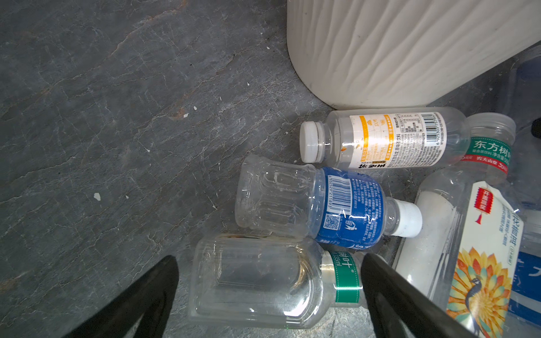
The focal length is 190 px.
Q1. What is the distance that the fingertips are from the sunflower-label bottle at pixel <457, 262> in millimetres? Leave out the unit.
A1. 147

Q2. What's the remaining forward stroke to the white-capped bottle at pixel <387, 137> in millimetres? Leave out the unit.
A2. 95

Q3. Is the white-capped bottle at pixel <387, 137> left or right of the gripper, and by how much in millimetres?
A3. 106 right

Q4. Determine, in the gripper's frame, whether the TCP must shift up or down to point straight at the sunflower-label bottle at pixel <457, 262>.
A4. down

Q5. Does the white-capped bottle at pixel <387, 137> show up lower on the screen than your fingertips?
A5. no

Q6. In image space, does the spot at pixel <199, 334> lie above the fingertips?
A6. no

